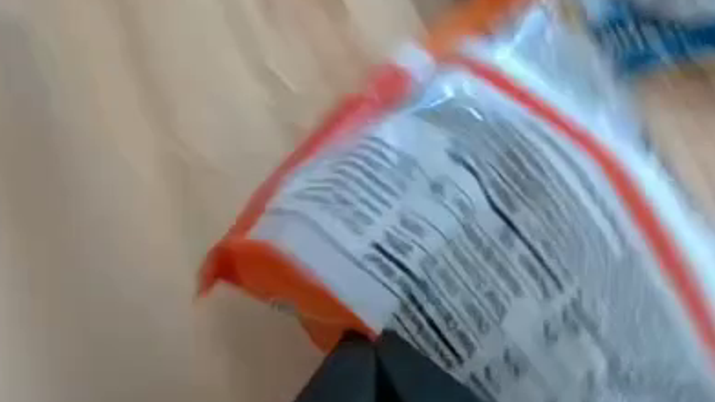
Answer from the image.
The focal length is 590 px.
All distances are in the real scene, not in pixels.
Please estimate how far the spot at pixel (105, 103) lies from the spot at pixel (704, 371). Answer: 16.0 cm.
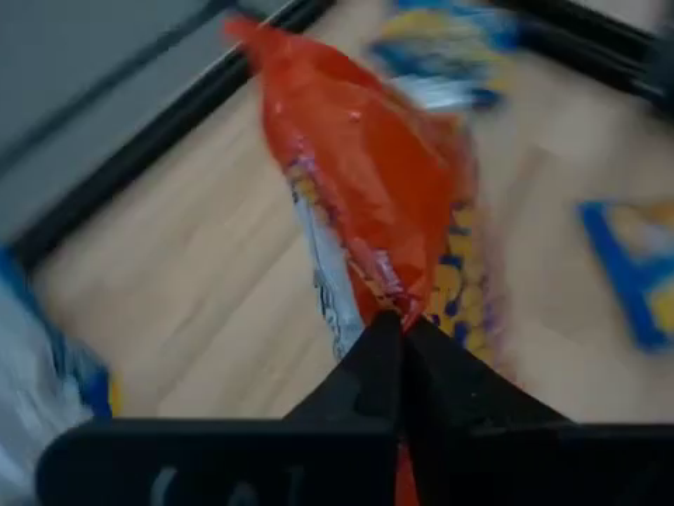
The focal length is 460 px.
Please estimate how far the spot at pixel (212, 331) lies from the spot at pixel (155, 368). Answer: 4.1 cm.
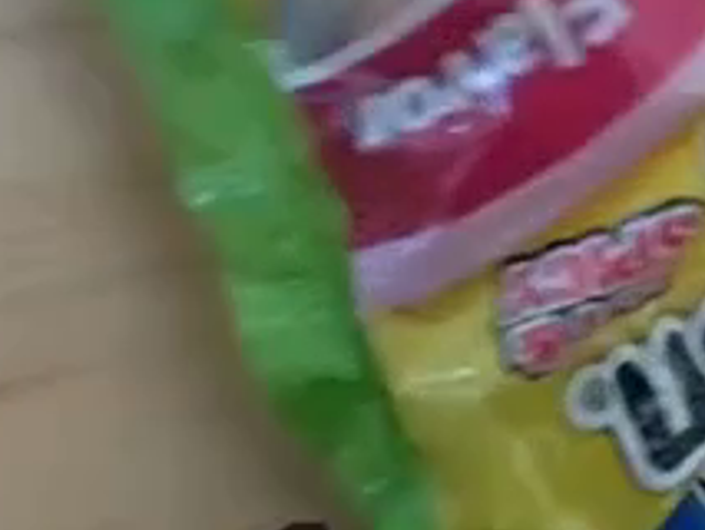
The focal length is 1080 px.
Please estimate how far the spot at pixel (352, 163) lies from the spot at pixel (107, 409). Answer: 4.0 cm.
